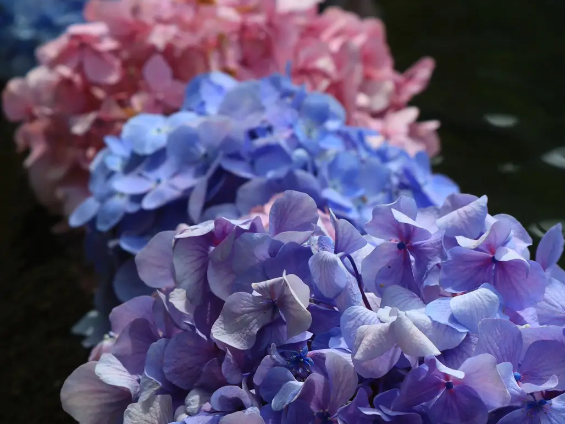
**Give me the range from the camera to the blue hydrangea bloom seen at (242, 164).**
84.4 cm

